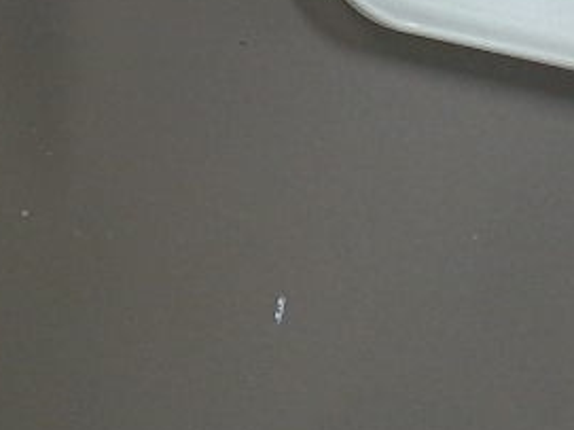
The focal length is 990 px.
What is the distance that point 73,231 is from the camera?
279mm

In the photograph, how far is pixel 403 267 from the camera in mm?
306

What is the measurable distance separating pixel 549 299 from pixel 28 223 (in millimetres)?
162

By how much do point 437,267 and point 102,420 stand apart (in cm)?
11.0

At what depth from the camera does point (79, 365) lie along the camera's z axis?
0.280 meters

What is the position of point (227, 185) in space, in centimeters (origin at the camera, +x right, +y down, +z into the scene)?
(-1.8, -0.9, 29.1)

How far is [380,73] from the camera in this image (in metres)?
0.303

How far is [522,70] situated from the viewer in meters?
0.316

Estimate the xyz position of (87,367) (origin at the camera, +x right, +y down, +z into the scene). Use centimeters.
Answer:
(-5.7, 4.4, 28.1)

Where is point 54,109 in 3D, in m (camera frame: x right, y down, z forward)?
(-0.067, -0.030, 0.277)

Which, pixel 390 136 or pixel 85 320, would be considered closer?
pixel 85 320

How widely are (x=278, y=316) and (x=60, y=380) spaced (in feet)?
0.218

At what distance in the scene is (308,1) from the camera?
0.297 m

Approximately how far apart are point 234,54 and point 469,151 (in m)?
0.079

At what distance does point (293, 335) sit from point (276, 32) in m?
0.090

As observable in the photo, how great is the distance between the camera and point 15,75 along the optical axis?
27.4cm

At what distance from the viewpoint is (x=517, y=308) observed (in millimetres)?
316

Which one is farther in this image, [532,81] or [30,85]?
[532,81]

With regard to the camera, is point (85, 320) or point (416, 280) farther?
point (416, 280)

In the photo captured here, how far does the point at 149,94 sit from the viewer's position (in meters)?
0.284

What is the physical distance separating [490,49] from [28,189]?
146mm
